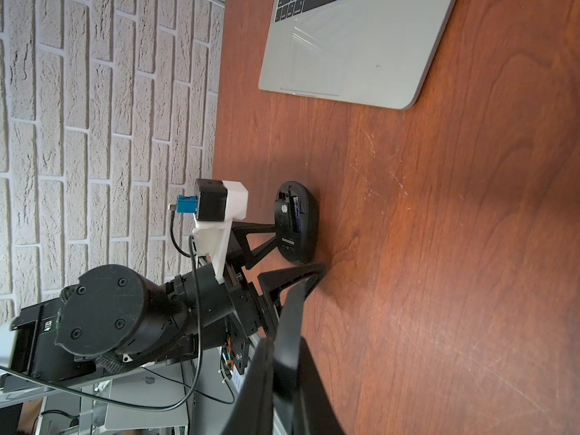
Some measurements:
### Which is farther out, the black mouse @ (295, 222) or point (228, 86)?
Probably point (228, 86).

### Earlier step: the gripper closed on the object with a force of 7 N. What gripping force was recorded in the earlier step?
The recorded gripping force was 7 N.

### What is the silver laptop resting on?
The wooden table

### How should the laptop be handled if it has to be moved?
Gently, supporting it from its base

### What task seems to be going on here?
Robot arms seem to be working on an upturned computer mouse with its underside open.

